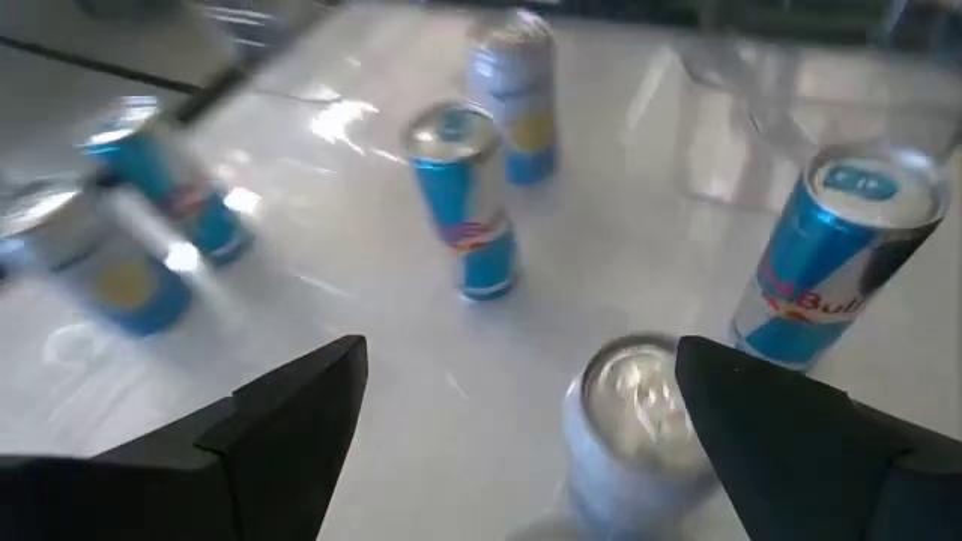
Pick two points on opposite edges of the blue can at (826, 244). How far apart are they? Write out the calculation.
True size ≈ 5.4 cm
Edges: (784, 207), (876, 289)
Apparent size = √((876 − 784)² + (289 − 207)²) = 123 px
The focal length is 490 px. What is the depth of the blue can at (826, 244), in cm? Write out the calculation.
Depth = focal length × true size / apparent size = 490 × 5.4 / 123 = 21.5 cm
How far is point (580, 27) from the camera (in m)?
0.57
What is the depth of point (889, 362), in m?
0.29
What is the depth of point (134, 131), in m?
0.33
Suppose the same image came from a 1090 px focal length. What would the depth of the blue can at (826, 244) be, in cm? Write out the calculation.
Depth = focal length × true size / apparent size = 1090 × 5.4 / 123 = 47.9 cm
